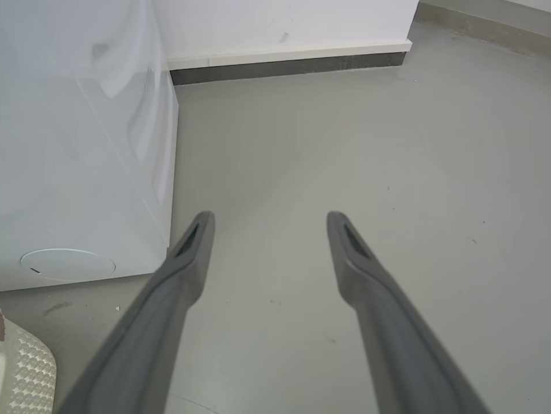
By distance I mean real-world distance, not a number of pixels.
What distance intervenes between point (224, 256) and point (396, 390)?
456 millimetres

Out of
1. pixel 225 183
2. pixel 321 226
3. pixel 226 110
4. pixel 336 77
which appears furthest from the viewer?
pixel 336 77

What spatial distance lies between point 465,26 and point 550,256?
3.099 ft

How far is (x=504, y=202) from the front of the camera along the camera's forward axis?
586 mm

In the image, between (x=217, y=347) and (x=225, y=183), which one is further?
(x=225, y=183)

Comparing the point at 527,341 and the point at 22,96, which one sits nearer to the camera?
the point at 22,96

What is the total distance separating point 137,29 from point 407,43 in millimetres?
756

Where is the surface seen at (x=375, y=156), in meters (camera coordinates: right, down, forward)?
(0.229, -0.118, 0.659)

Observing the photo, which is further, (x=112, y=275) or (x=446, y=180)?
(x=446, y=180)

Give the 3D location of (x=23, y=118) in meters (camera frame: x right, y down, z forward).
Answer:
(-0.189, -0.067, 0.200)

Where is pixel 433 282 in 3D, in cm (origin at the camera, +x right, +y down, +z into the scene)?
(26.4, 12.6, 48.0)

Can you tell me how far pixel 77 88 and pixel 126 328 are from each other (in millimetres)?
259

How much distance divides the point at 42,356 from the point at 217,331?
0.225 metres

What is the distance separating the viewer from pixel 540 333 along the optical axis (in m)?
0.432

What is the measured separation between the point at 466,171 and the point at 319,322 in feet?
1.578

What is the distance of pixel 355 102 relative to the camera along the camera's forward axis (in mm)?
783

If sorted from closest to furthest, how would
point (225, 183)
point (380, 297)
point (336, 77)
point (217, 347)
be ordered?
1. point (380, 297)
2. point (217, 347)
3. point (225, 183)
4. point (336, 77)

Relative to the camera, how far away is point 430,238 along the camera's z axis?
53.1cm

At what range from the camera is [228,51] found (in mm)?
781

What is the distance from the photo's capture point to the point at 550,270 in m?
0.495

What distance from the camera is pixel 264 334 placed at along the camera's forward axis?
42.5 cm

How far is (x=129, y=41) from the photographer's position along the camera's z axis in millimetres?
406

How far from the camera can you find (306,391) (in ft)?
1.260
